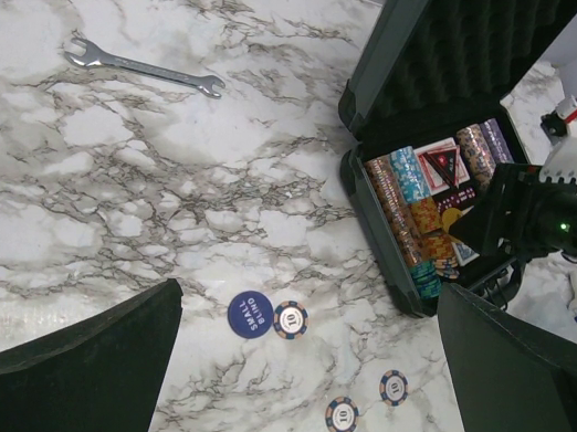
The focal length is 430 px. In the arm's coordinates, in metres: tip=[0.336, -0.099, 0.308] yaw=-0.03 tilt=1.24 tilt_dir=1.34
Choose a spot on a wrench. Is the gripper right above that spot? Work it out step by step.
Wrench: at (96, 58)
Spot straight below the gripper: (156, 344)
Offset right in the image ≈ -0.088 m
Offset up in the image ≈ 0.267 m
Image right, in the arm's axes = (cos(yaw), sin(yaw)) = (cos(-0.03), sin(-0.03)) = (1.000, -0.030)
Image up, in the arm's axes = (-sin(yaw), cos(yaw)) = (0.030, 1.000)
Move = offset right × image right + offset up × image up = -0.088 × (1.000, -0.030) + 0.267 × (0.030, 1.000) = (-0.080, 0.270) m
Goal = tip + move = (0.336, -0.099) + (-0.080, 0.270) = (0.256, 0.171) m
Distance to move = √((-0.080)² + 0.270²) = 0.282 m
Lined up (within 0.02 m)? 0.282 ≥ 0.02, so no
